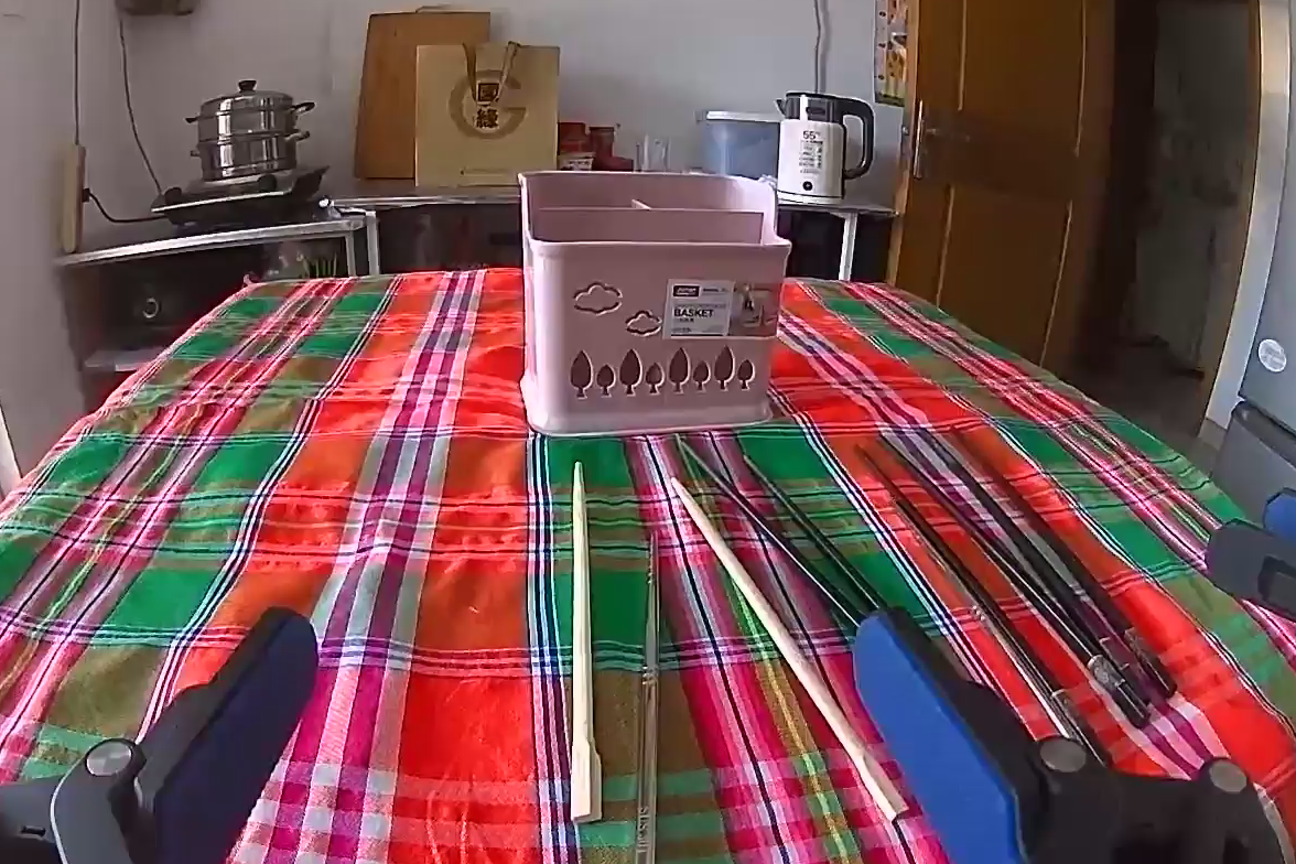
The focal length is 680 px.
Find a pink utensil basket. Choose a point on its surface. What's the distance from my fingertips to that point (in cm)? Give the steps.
Where the fingertips would meet: at (587, 596), depth ≈ 13.1 cm
Pink utensil basket: at (654, 282), depth ≈ 35.7 cm
Ahead = object depth - fingertip depth = 35.7 - 13.1 = 22.6 cm
Right of the fingertips ≈ 3.5 cm
Down from the fingertips ≈ -10.8 cm
Total distance = √(ahead² + right² + down²) = √(22.6² + 3.5² + (-10.8)²) = 25.3 cm
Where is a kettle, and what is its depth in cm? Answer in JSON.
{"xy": [813, 123], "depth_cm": 125.6}
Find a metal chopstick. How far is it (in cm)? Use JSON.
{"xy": [648, 670], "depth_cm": 22.2}
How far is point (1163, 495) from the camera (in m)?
0.31
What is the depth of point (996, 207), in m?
1.41
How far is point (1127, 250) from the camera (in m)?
2.50
